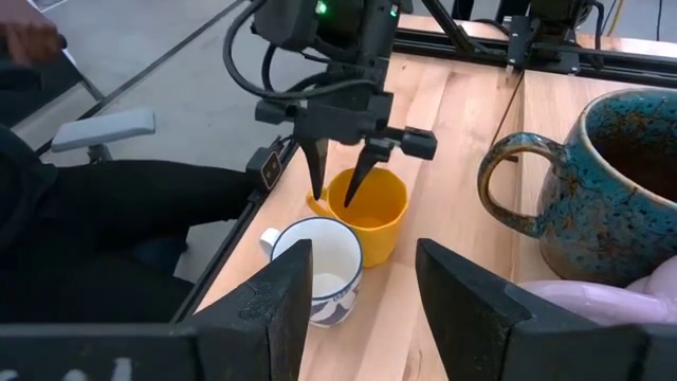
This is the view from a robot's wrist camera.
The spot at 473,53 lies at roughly six hundred eighty-seven millimetres from the camera.
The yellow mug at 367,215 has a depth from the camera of four hundred thirty-four millimetres.
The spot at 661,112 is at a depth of two hundred three millimetres.
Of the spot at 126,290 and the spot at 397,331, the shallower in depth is the spot at 397,331.
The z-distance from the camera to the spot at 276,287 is seventy-two millimetres.
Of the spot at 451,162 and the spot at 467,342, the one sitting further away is the spot at 451,162.
